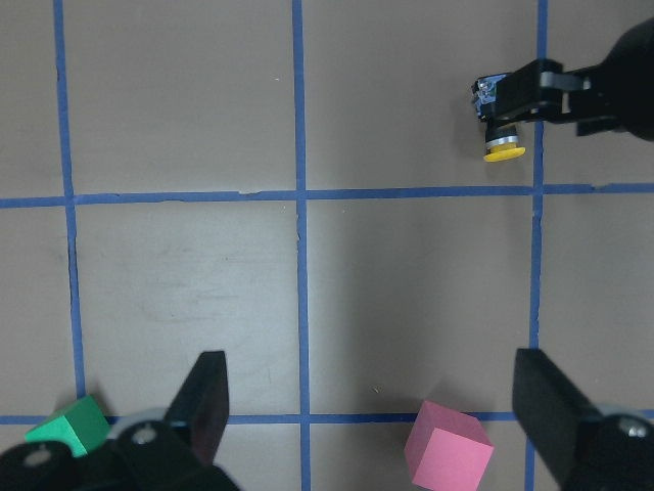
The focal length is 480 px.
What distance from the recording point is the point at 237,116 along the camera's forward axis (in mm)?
480

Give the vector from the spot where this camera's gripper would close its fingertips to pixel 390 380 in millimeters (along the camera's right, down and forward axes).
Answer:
(47, 105, 347)

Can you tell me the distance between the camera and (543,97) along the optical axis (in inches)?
12.51

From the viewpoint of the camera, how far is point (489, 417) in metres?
0.509

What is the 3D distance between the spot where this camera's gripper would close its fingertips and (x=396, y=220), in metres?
0.340

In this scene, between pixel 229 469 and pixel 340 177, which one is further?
pixel 229 469

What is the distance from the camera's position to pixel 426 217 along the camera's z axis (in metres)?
0.488

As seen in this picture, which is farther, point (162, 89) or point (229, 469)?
point (229, 469)

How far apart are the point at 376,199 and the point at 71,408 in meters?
0.374

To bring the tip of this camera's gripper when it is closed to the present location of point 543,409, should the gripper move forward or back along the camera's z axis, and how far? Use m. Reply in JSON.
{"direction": "back", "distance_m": 0.036}

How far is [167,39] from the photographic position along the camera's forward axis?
47.4 cm

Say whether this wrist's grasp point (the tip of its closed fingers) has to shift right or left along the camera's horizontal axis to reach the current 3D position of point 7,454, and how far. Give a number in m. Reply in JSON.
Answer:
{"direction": "left", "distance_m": 0.077}

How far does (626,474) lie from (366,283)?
0.414 metres

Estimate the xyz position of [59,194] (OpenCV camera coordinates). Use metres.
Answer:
(-0.283, -0.050, 0.491)

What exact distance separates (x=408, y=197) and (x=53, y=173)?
36.4 centimetres

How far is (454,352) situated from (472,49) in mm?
307

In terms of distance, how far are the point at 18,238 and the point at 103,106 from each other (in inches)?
6.48

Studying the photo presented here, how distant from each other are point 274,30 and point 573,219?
1.168 ft

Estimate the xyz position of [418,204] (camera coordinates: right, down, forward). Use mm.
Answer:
(85, -41, 487)

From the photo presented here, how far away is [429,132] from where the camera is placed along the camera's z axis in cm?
48.0

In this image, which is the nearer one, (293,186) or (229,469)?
(293,186)

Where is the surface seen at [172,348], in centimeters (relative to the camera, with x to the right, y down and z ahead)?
(-17.3, 11.0, 50.6)

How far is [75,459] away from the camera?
0.100 metres

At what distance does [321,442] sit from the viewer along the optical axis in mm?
514

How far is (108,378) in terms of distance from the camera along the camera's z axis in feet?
1.674
